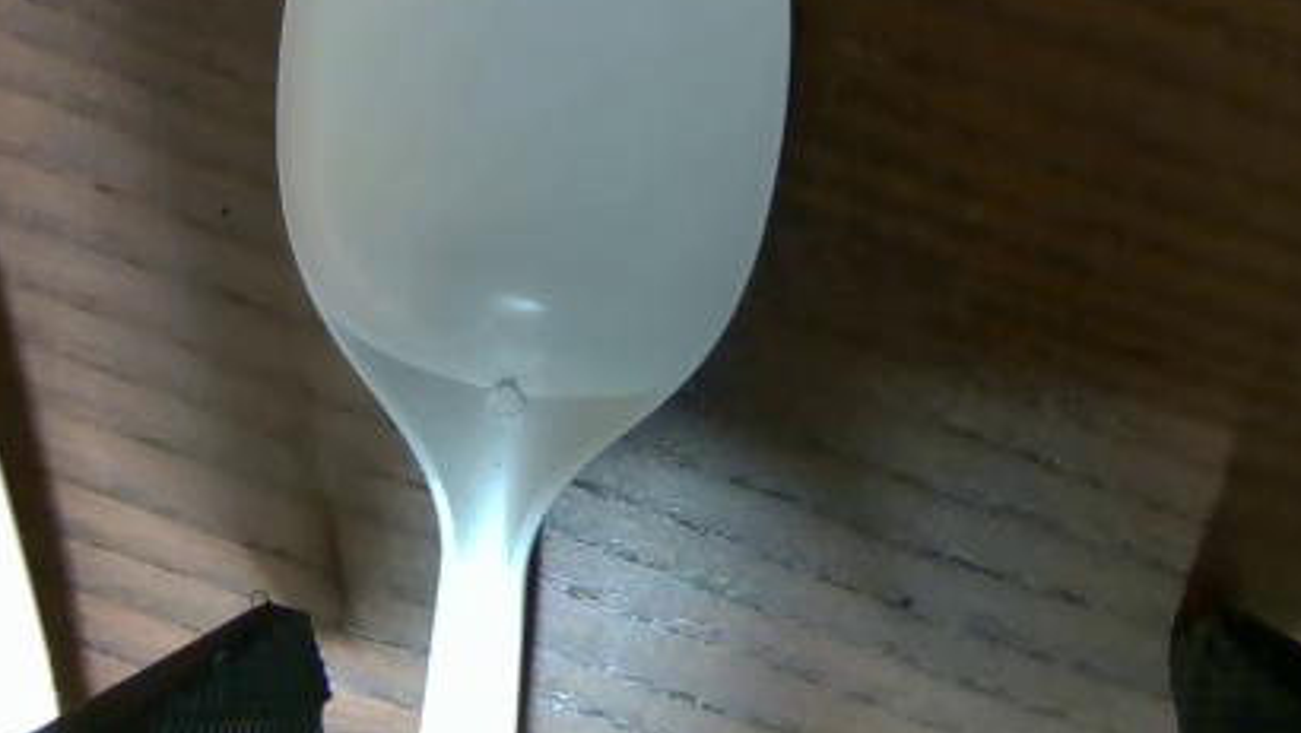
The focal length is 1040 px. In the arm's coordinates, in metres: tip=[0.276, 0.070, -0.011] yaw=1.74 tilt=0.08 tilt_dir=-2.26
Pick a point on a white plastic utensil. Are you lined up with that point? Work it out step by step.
White plastic utensil: pixel (534, 55)
Where the gripper would land: (728, 645)
Gap right in the image ≈ -0.014 m
Gap up in the image ≈ 0.055 m
Image right, in the arm's axes = (cos(yaw), sin(yaw)) = (cos(1.74), sin(1.74)) = (-0.168, 0.986)
Image up, in the arm's axes = (-sin(yaw), cos(yaw)) = (-0.986, -0.168)
Move = gap right · image right + gap up · image up = -0.014 · (-0.168, 0.986) + 0.055 · (-0.986, -0.168) = (-0.052, -0.023) m
New position = tip + move = (0.276, 0.070) + (-0.052, -0.023) = (0.224, 0.047) m
Distance to move = √((-0.052)² + (-0.023)²) = 0.057 m
Lined up (within 0.02 m)? 0.057 ≥ 0.02, so no
